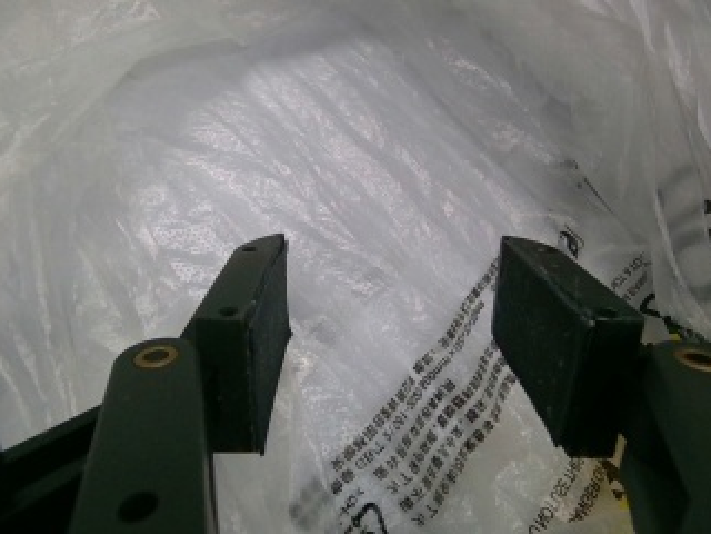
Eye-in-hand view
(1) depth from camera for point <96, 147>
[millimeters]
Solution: 134 millimeters
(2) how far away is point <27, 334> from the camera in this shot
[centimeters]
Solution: 10.8 centimeters
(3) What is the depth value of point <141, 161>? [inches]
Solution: 5.4 inches
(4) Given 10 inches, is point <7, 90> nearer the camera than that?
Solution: Yes
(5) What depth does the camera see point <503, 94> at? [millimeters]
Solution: 219 millimeters
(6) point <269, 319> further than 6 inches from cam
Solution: No
